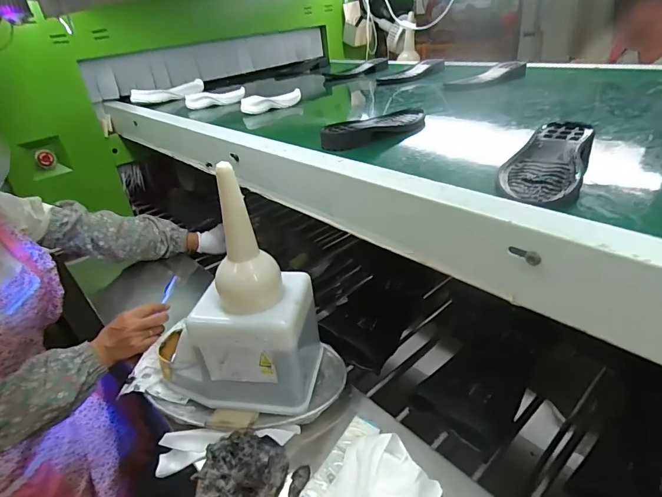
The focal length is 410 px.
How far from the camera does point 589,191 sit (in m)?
0.406

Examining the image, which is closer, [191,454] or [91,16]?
[191,454]

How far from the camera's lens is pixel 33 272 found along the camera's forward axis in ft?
2.750

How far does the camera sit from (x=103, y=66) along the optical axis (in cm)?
124.5

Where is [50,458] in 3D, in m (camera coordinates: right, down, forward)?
(-0.553, 0.414, 0.812)

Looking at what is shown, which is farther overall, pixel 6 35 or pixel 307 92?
pixel 307 92

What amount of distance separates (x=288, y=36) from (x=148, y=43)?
1.764 feet

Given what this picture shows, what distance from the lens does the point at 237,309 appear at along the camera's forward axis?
0.558 m

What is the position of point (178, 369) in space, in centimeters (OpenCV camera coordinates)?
(-23.4, 18.6, 63.4)

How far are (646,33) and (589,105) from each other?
0.926 metres

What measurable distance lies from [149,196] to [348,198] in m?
1.102

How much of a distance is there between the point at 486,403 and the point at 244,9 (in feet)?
5.048

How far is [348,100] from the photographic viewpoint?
68.20 inches

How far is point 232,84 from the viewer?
4.809 feet

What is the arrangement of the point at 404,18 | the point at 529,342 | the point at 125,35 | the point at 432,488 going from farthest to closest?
the point at 404,18
the point at 125,35
the point at 529,342
the point at 432,488

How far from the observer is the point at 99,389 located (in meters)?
0.923

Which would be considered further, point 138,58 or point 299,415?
point 138,58

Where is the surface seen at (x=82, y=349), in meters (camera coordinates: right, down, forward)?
(-0.445, 0.181, 0.737)

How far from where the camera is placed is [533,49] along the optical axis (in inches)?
79.21

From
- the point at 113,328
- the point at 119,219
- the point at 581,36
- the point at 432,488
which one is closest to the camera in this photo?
the point at 432,488

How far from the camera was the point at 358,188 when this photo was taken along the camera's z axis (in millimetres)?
492

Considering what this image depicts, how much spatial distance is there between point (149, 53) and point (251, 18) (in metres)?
0.415

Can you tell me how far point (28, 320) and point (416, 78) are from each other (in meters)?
1.047
